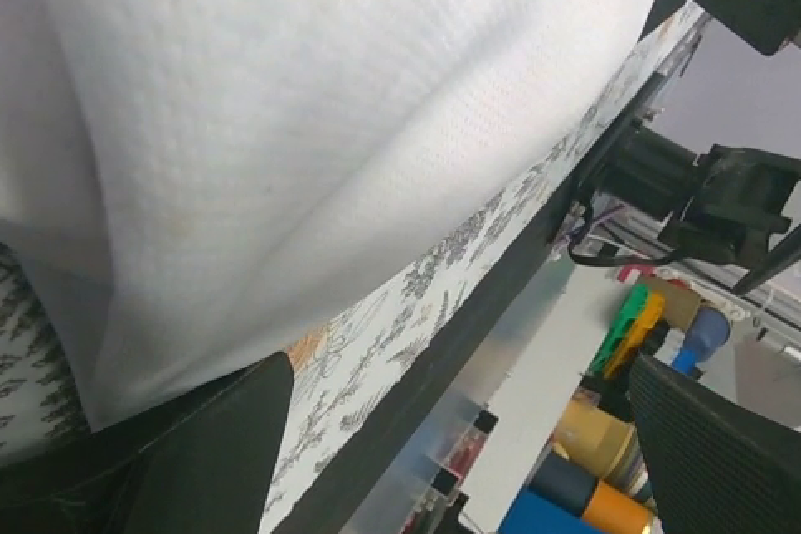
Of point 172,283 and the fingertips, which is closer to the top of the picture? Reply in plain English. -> Point 172,283 is nearer the top of the picture than the fingertips.
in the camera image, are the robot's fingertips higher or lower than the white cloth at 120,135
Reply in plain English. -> In the camera image, the robot's fingertips appear lower than the white cloth at 120,135.
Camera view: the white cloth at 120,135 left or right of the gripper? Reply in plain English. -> Easy: left.
